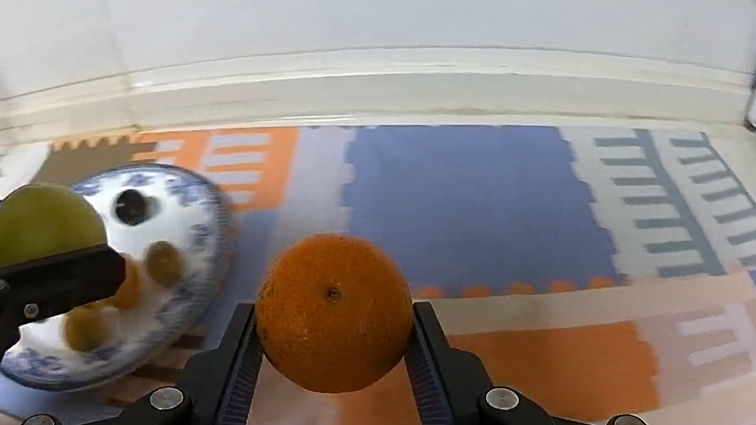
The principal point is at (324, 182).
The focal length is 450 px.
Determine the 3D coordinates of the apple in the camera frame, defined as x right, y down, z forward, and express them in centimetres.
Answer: (-10.4, 1.3, 13.7)
